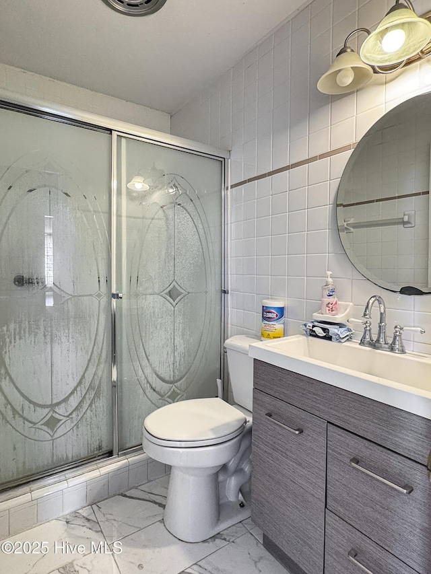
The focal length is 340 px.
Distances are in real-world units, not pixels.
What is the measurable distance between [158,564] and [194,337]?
109cm

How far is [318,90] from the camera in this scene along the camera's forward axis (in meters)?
1.48

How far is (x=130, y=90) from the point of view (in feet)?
7.57

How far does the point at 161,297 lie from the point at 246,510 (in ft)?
3.74

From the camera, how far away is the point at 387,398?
0.87m

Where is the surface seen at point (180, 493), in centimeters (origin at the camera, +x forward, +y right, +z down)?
(144, -15, 88)

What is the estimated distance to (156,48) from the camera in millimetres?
1856

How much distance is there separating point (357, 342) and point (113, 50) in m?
1.97

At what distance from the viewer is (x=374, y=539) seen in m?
0.90

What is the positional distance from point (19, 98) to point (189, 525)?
197cm

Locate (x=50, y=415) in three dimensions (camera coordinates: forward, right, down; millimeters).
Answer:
(1657, -803, 627)

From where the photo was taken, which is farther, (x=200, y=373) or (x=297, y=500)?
(x=200, y=373)

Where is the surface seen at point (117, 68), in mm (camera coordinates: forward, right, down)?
(2059, -594, -1322)

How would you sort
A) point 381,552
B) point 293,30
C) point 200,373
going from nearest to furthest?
1. point 381,552
2. point 293,30
3. point 200,373

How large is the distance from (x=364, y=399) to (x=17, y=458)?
5.12 ft

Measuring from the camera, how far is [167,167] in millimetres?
1931

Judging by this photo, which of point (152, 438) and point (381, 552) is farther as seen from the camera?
point (152, 438)

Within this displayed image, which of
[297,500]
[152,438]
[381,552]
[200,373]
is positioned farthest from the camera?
[200,373]

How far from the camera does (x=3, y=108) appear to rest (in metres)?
1.48

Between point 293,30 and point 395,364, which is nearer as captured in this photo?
point 395,364

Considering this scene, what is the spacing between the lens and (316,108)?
155cm

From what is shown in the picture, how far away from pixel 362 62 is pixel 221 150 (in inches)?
37.9

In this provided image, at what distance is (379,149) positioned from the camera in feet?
4.28
